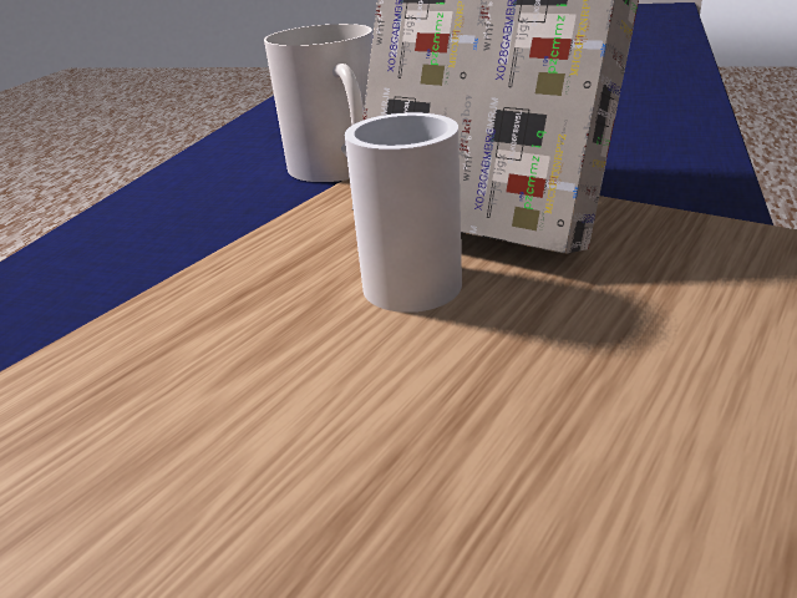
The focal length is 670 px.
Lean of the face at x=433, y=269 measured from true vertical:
0°
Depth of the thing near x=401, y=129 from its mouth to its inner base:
87 mm
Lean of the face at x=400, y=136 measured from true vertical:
0°
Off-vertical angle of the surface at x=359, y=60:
1°
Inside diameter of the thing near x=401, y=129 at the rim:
49 mm
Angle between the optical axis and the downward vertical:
58°
